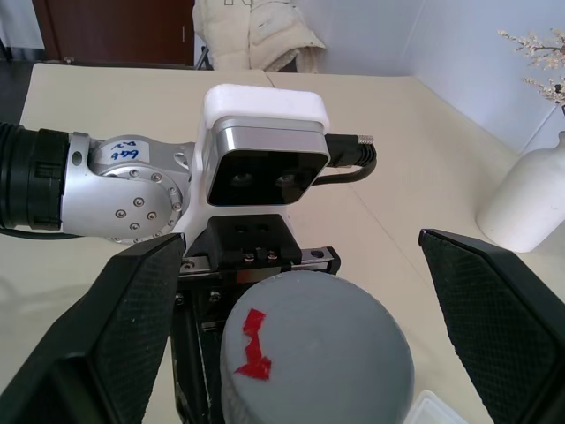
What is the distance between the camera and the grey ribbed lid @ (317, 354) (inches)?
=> 3.0 in.
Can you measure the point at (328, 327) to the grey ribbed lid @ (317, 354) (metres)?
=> Looks like 0.008 m.
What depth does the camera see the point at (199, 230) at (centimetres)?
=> Approximately 15.3 cm.
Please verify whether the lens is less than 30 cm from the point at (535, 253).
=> No
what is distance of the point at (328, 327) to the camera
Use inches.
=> 3.2 in, roughly.
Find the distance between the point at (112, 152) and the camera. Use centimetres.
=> Depth: 18.4 cm.
